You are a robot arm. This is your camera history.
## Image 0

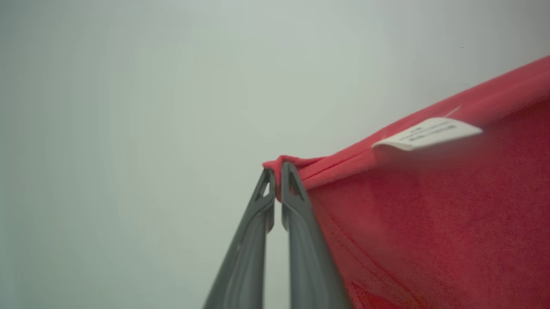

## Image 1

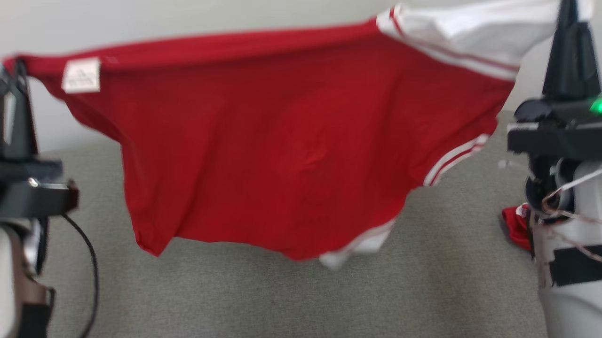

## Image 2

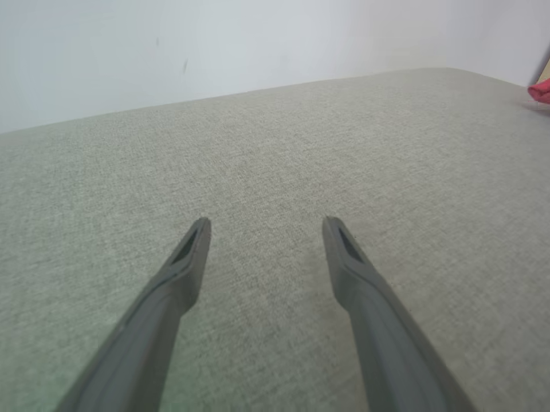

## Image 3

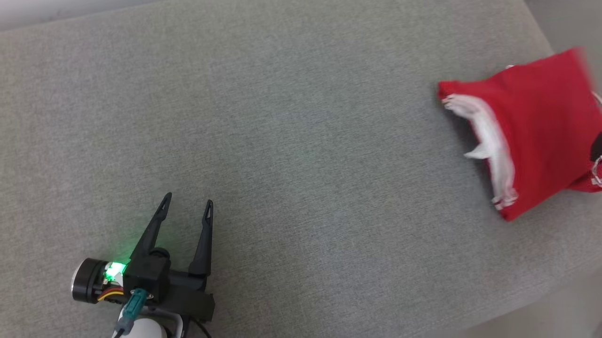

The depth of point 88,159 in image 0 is 390 millimetres.
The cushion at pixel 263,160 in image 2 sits 170 millimetres from the camera.
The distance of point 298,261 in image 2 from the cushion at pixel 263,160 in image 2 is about 77 millimetres.
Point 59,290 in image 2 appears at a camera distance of 96 millimetres.
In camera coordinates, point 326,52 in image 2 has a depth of 548 millimetres.
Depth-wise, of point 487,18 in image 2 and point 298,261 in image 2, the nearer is point 298,261 in image 2.
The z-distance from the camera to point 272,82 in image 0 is 500 millimetres.
